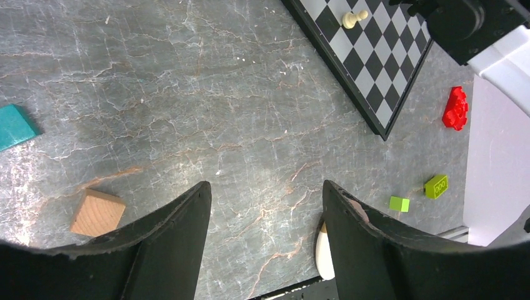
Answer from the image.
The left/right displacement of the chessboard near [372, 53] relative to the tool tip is sixteen centimetres right.
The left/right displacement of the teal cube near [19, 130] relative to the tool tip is seventeen centimetres left.
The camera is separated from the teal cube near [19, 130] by eighteen centimetres.
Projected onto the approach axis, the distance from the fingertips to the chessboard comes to thirty centimetres.
